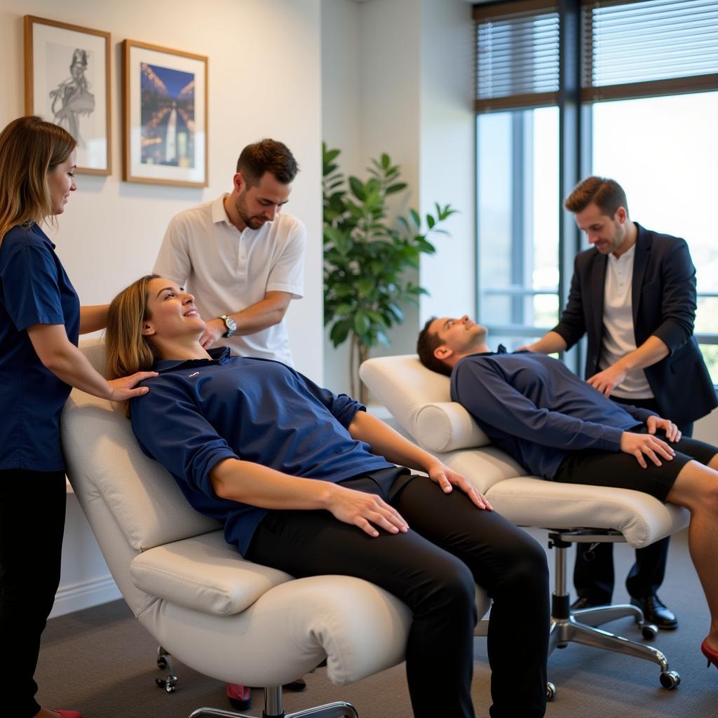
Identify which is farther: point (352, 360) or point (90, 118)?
point (352, 360)

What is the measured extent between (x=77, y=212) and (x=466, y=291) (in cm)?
276

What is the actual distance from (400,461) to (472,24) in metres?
3.77

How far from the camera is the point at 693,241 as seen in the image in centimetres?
480

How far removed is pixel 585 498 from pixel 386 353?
2.89 meters

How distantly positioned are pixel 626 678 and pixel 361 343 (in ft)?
8.77

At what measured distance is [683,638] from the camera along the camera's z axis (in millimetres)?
2979

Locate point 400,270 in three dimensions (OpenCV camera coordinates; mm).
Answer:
(222, -473, 4918)

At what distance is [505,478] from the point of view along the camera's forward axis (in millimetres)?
2756

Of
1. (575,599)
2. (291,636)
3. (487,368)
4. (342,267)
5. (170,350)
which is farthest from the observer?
(342,267)

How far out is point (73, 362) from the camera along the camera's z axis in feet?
6.73

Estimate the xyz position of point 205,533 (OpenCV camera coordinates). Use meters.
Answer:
(-0.36, 0.41, 2.16)

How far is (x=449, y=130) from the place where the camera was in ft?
17.2

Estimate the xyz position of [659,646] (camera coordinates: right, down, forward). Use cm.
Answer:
(95, 91, 292)

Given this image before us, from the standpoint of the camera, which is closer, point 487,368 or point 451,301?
point 487,368

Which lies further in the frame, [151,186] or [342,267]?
[342,267]

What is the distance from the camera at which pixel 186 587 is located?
1.85 metres

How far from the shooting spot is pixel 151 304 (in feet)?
7.36

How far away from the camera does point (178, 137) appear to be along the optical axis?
3.55 m

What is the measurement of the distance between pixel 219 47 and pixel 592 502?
234 centimetres

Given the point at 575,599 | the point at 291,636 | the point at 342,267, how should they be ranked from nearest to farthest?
the point at 291,636
the point at 575,599
the point at 342,267

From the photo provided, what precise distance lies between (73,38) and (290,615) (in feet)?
7.55

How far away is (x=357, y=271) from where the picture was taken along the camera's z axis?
5.20 m
